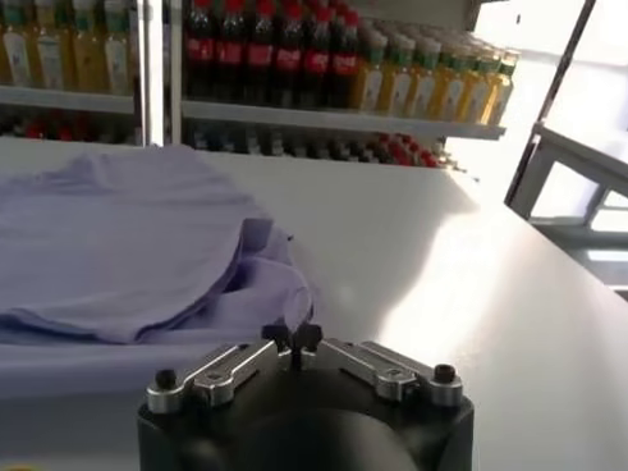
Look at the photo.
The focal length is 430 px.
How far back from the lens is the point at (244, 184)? 490 mm.
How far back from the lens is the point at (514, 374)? 302 mm.
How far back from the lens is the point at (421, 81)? 1108 mm.
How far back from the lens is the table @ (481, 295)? 379 mm.
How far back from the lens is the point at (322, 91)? 1093 mm.
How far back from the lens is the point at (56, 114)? 1111 mm.
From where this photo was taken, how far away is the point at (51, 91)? 928 mm.
